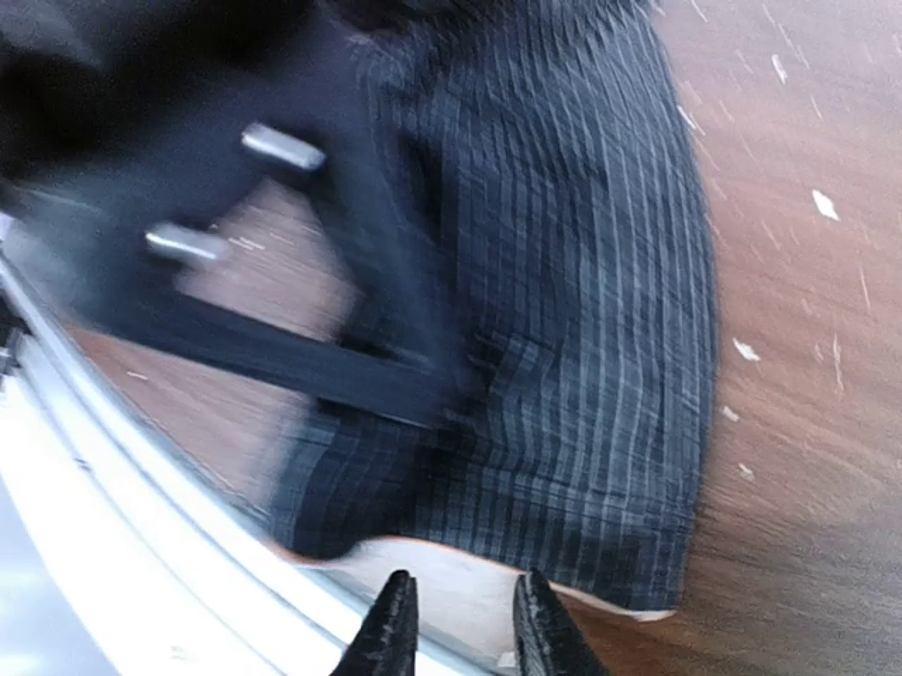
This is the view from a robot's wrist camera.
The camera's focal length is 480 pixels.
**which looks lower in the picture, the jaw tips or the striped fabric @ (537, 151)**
The jaw tips are lower in the picture.

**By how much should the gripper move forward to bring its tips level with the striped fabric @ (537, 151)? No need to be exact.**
About 0.11 metres along the axis.

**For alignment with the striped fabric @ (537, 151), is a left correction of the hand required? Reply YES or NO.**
NO

